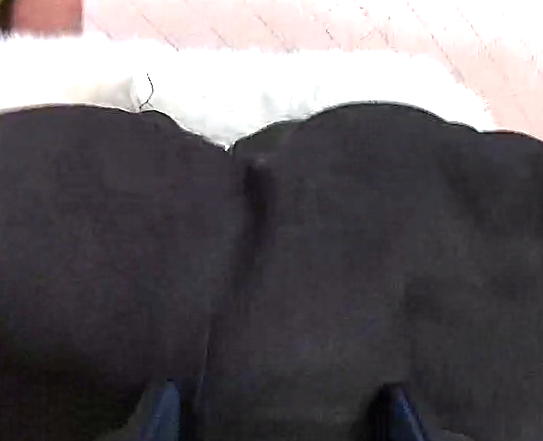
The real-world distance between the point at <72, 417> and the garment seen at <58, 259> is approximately 4 cm.
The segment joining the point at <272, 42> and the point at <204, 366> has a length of 30 cm.
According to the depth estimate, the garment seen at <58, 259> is 12 cm from the camera.
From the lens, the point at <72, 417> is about 10 cm away.
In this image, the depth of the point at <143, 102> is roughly 25 cm.
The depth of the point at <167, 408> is 10 cm.
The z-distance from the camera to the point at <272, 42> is 36 cm.
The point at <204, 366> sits 12 cm from the camera.
